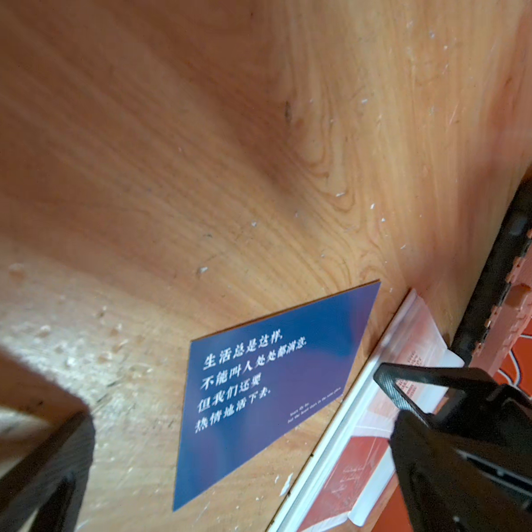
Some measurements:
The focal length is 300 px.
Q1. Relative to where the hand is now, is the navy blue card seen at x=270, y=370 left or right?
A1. right

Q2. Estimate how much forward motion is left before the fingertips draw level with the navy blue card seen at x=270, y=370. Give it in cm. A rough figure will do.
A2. 5

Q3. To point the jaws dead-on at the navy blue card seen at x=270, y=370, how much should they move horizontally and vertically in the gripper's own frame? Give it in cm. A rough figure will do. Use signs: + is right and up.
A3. (1, -3)

